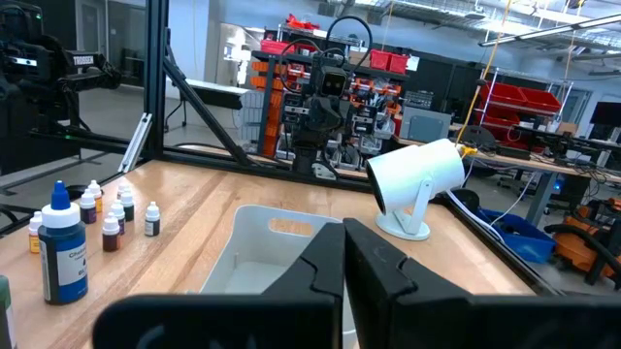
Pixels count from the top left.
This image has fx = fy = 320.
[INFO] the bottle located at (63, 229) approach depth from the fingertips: 15.0 centimeters
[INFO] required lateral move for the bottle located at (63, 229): left
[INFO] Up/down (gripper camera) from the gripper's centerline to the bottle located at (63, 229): down
